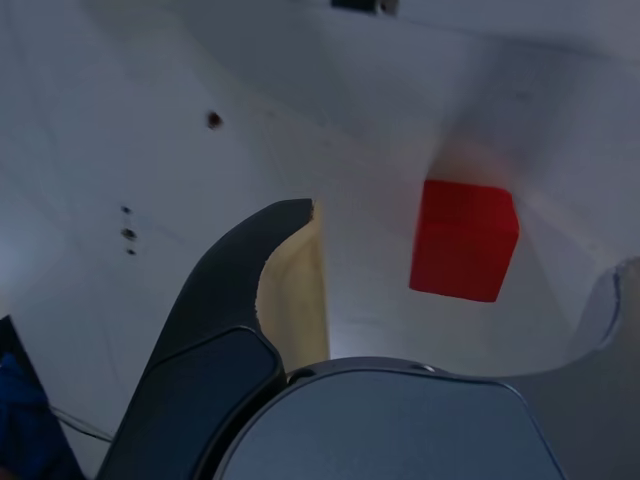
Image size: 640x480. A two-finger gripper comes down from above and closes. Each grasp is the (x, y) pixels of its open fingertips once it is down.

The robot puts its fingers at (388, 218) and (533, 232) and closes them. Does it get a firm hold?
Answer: Yes

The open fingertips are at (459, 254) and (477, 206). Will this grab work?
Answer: No

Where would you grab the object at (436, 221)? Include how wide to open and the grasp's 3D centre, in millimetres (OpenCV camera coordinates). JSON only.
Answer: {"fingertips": [[394, 219], [523, 240]], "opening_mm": 62, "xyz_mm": [69, -6, 193]}

